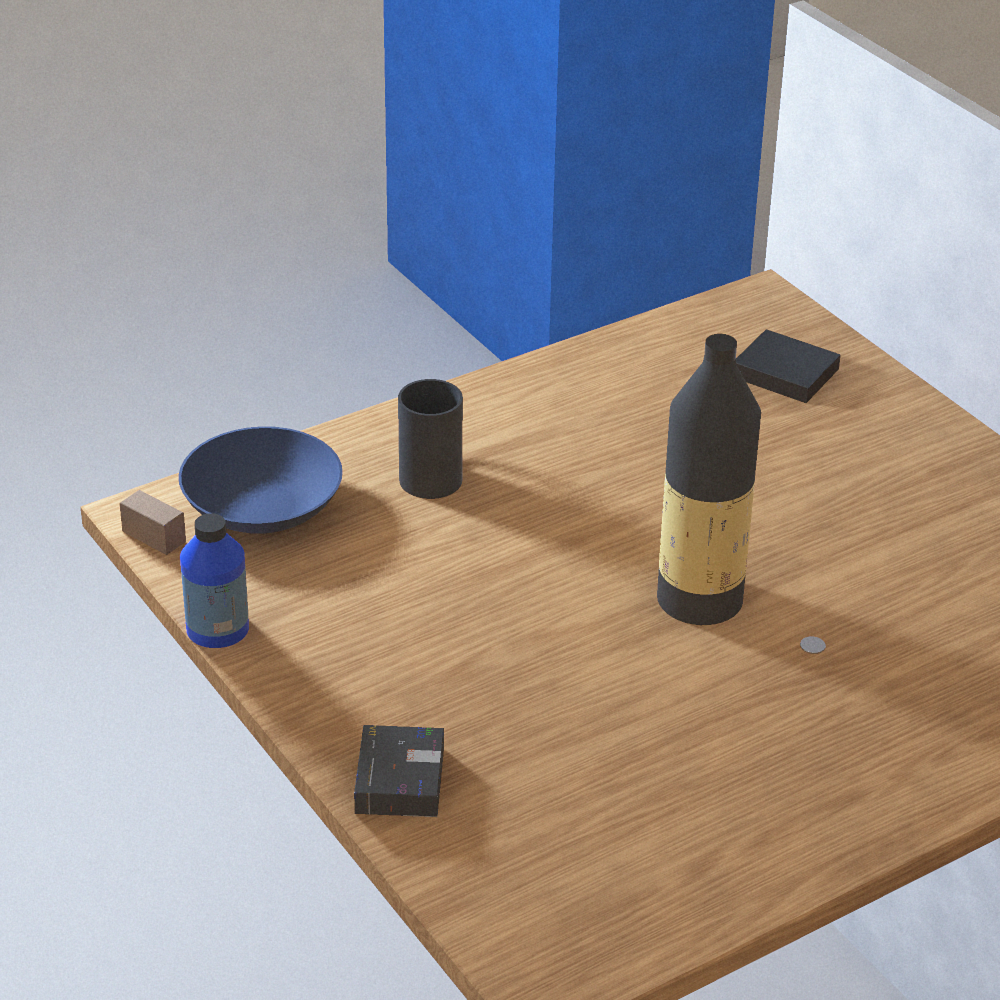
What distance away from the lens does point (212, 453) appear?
2.563m

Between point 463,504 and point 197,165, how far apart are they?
2.652 meters

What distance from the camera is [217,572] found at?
2.302 m

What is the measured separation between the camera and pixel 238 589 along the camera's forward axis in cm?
232.8

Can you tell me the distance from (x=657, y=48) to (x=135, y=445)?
3.767 ft

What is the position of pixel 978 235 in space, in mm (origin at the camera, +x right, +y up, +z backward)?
(521, 288, -2589)

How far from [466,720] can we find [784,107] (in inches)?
37.00

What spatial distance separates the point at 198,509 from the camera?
8.092ft

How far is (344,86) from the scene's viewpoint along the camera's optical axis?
533.1 centimetres

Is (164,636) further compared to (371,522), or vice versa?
(164,636)

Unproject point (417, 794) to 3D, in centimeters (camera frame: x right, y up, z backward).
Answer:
(-7.5, -26.7, -215.6)

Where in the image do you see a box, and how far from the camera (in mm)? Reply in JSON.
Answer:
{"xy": [787, 365], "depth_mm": 2734}

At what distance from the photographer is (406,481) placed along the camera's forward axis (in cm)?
255.8

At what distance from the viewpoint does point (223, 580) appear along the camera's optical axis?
230.8 centimetres

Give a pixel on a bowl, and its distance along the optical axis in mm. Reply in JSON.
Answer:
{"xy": [261, 478], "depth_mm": 2575}

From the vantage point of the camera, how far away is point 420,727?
7.309 feet

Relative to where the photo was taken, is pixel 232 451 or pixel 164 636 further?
pixel 164 636

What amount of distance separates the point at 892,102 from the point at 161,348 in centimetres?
212.7

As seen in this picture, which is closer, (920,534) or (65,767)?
(920,534)
